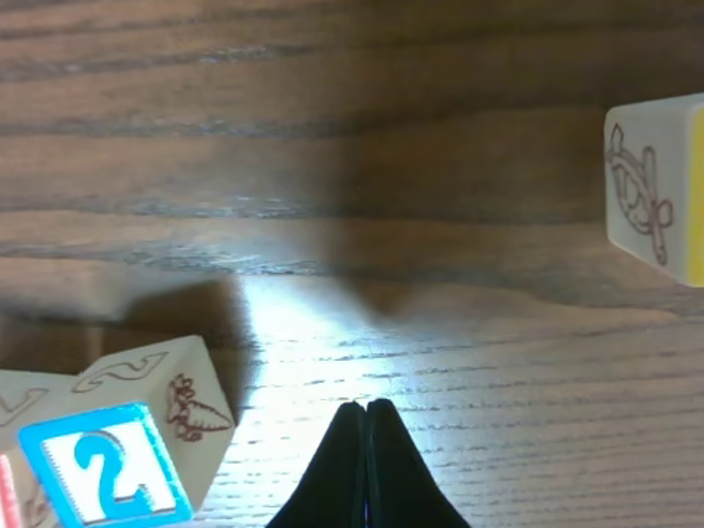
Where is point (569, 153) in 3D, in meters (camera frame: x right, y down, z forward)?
(0.047, -0.024, 0.102)

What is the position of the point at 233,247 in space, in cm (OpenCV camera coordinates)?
(-2.8, -0.4, 11.4)

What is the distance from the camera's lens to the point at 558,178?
0.10 meters

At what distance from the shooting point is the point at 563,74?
98 mm

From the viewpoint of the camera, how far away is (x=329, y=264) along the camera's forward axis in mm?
114

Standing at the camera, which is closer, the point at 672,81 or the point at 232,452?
the point at 672,81

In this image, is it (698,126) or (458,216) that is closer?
(698,126)

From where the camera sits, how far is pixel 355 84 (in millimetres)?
102

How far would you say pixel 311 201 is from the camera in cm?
11.0

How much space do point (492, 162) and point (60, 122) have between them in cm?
9.8

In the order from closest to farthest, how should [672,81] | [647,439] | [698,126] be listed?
[698,126], [672,81], [647,439]

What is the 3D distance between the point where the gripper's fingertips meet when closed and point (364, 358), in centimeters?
2.7

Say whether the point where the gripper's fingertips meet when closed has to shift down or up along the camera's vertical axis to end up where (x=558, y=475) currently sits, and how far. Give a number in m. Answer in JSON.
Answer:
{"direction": "down", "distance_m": 0.022}

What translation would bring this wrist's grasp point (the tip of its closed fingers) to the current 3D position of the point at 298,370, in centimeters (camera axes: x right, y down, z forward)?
(-1.5, -0.7, 2.8)

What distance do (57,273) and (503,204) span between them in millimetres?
110

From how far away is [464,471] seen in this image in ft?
0.42

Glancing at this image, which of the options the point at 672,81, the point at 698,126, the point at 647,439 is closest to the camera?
the point at 698,126

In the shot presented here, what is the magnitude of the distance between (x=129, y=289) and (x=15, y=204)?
33 millimetres

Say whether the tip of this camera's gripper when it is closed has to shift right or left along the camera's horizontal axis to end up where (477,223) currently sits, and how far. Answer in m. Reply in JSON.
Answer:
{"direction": "right", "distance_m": 0.027}

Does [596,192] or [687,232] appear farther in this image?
[596,192]

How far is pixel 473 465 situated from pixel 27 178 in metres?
0.13

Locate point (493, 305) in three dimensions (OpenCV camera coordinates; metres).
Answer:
(0.034, 0.010, 0.114)

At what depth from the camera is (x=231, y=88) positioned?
10.4 centimetres

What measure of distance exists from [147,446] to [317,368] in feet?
0.14

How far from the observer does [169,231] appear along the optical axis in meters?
0.11

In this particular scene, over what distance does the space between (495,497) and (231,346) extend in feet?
0.27

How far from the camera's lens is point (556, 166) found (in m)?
0.10
